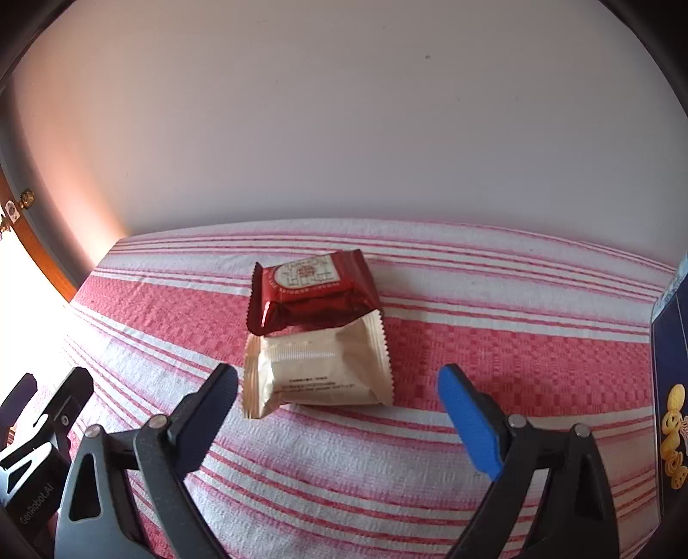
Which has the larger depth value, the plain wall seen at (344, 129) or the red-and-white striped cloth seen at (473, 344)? The plain wall.
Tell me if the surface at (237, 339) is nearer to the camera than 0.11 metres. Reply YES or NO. NO.
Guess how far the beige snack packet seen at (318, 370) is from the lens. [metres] Approx. 0.11 metres.
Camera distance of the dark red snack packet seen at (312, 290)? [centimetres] Approx. 14 centimetres.
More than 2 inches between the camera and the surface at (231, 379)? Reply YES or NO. YES.
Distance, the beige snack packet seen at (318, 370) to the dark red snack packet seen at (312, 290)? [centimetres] Approx. 4 centimetres.
